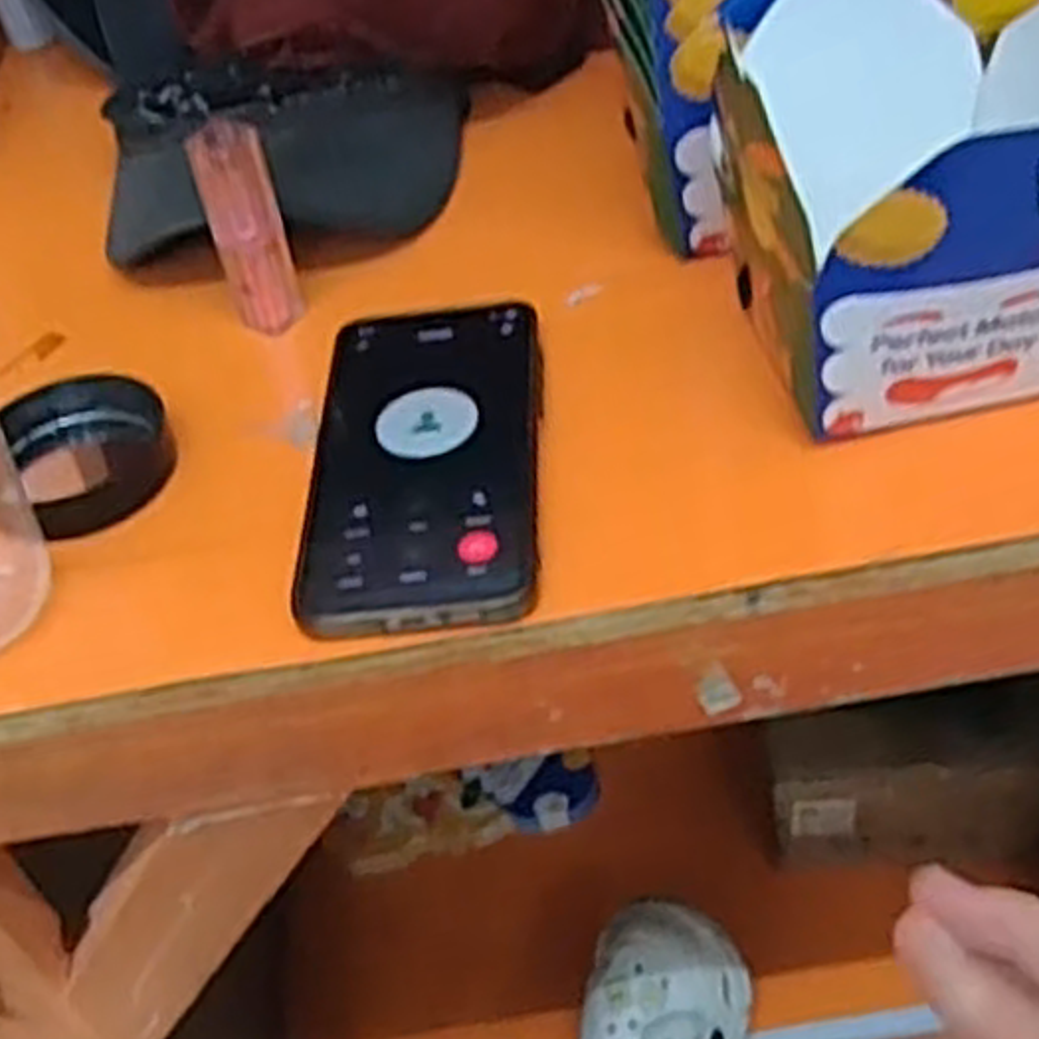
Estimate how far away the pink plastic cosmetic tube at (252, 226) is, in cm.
53.0
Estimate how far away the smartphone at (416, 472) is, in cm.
47.9
